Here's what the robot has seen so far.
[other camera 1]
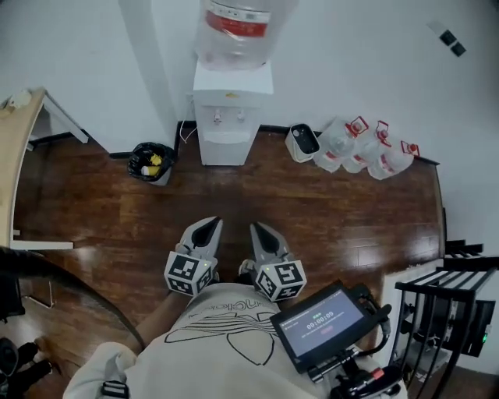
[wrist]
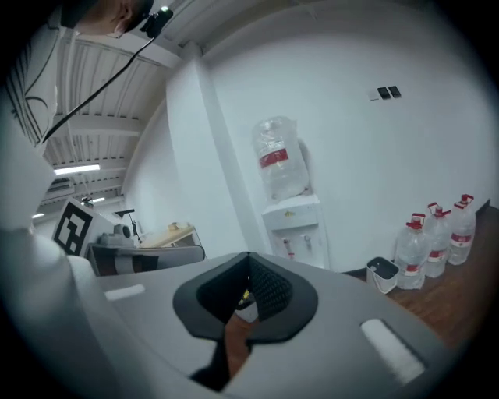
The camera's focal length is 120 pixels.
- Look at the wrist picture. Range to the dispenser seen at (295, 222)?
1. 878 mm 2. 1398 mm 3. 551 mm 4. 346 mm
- 3.
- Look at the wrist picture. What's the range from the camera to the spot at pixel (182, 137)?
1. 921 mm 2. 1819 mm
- 1.
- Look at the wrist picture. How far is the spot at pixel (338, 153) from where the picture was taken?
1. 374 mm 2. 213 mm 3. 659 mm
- 3.
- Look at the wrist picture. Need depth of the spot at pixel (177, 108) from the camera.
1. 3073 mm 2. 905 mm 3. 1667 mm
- 2.
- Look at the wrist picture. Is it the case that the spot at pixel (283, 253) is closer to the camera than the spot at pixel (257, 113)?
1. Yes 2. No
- 1.
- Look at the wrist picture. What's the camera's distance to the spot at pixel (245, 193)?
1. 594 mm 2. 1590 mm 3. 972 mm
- 3.
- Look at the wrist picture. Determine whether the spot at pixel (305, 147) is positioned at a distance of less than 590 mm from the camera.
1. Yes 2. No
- 2.
